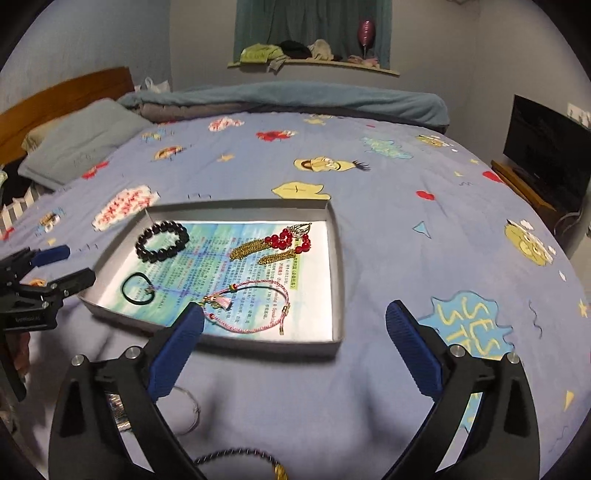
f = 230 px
For this photo, is pixel (228, 209) or pixel (264, 326) closer to the camera?
=> pixel (264, 326)
Quick one: pixel (272, 53) or pixel (273, 218), which is farther out from the camera?
=> pixel (272, 53)
Please tell me the depth of pixel (197, 107) as seen from the camera. Answer in centimeters. No need to be exact.
=> approx. 93 centimeters
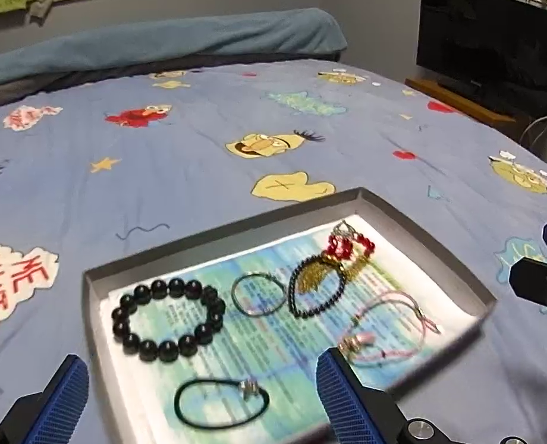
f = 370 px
For this photo, is pixel (282, 96) or pixel (242, 337) closer to the camera?
=> pixel (242, 337)
Quick one: pixel (130, 135) or pixel (23, 346), which is farther out from the camera?
=> pixel (130, 135)
Please tell me the depth of pixel (78, 260) as seen from the camera. Answer in centimeters. No need to be exact.
=> approx. 32 centimeters
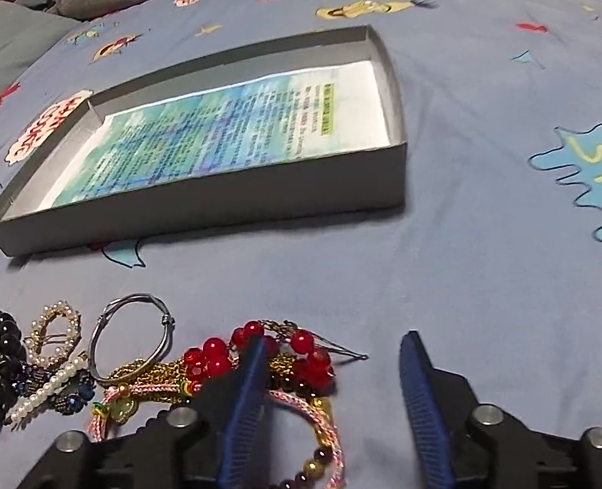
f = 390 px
For this photo, is pixel (385, 294) or pixel (114, 308) closer to the camera?
=> pixel (385, 294)
Quick one: pixel (404, 126) or pixel (26, 185), which is farther out from the camera?
=> pixel (26, 185)
Please tell me the depth of pixel (466, 118) as seen from the camera. Answer in centimeters. No need to be exact.
=> approx. 22 centimeters
